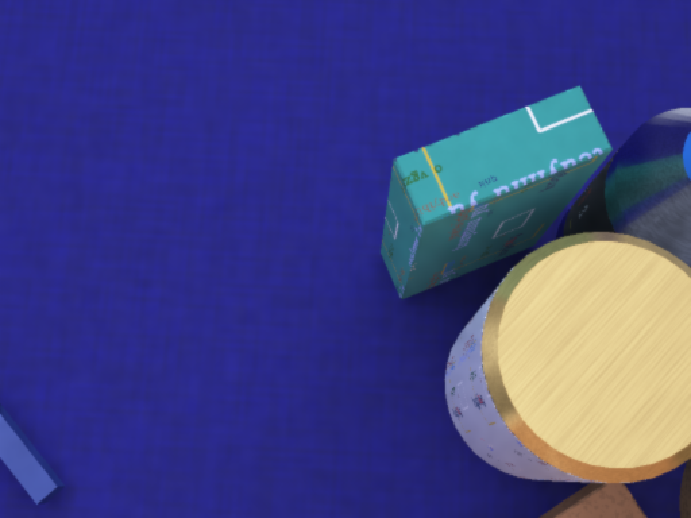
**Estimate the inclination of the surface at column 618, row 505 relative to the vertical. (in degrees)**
90

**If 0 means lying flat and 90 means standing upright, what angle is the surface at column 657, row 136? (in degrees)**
59

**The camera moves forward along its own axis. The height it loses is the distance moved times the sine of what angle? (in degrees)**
76

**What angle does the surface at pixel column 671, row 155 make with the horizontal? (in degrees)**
59

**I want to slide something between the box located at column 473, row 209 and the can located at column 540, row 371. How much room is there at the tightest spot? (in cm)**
1.7

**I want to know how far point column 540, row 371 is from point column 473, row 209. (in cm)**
5.2

